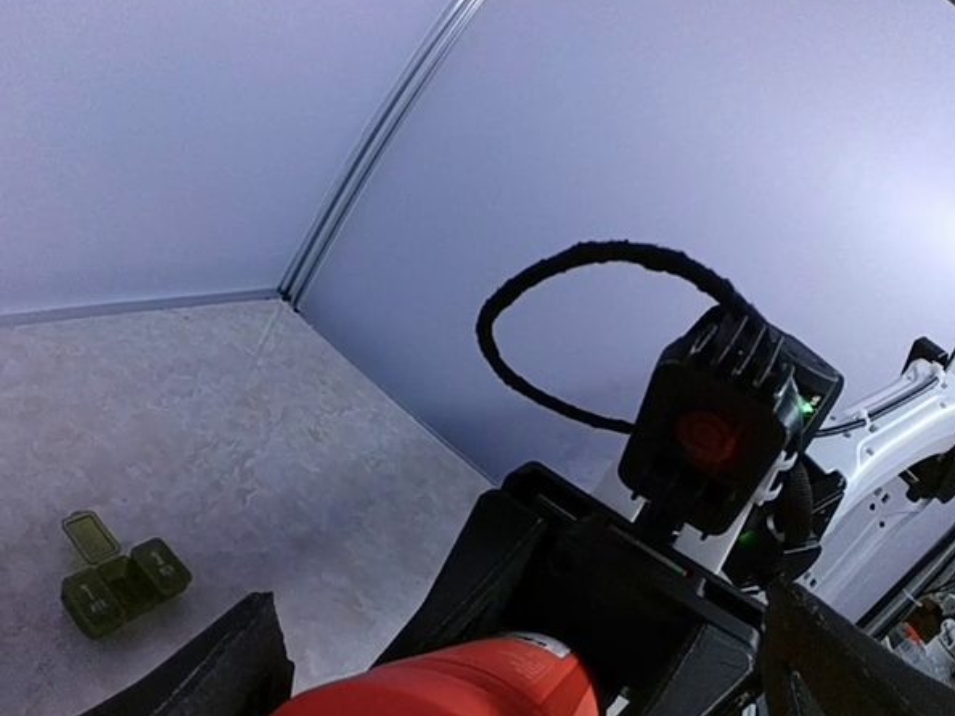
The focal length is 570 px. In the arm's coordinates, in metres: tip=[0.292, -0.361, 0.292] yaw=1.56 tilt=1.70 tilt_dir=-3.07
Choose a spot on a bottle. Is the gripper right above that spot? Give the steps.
Bottle: pixel (468, 691)
Spot straight below the gripper: (494, 655)
Gap right in the picture ~ -0.009 m
Gap up in the picture ~ -0.018 m
Picture right, in the arm's axes = (cos(yaw), sin(yaw)) = (cos(1.56), sin(1.56)) = (0.011, 1.000)
Picture up, in the arm's axes = (-sin(yaw), cos(yaw)) = (-1.000, 0.011)
Move = gap right * picture right + gap up * picture up = -0.009 * (0.011, 1.000) + (-0.018) * (-1.000, 0.011) = (0.018, -0.009) m
New position = tip + move = (0.292, -0.361) + (0.018, -0.009) = (0.310, -0.370) m
Length of the move = sqrt(0.018**2 + (-0.009)**2) = 0.02012 m
Lined up (within 0.02 m)? 0.02012 >= 0.02, so no
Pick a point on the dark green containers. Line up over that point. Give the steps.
Dark green containers: pixel (121, 576)
Spot straight below the gripper: (494, 655)
Gap right in the picture ~ -0.131 m
Gap up in the picture ~ 0.151 m
Picture right, in the arm's axes = (cos(yaw), sin(yaw)) = (cos(1.56), sin(1.56)) = (0.011, 1.000)
Picture up, in the arm's axes = (-sin(yaw), cos(yaw)) = (-1.000, 0.011)
Move = gap right * picture right + gap up * picture up = -0.131 * (0.011, 1.000) + 0.151 * (-1.000, 0.011) = (-0.152, -0.129) m
New position = tip + move = (0.292, -0.361) + (-0.152, -0.129) = (0.140, -0.490) m
Length of the move = sqrt((-0.152)**2 + (-0.129)**2) = 0.199 m
Lined up before the move (within 0.02 m)? 0.199 >= 0.02, so no
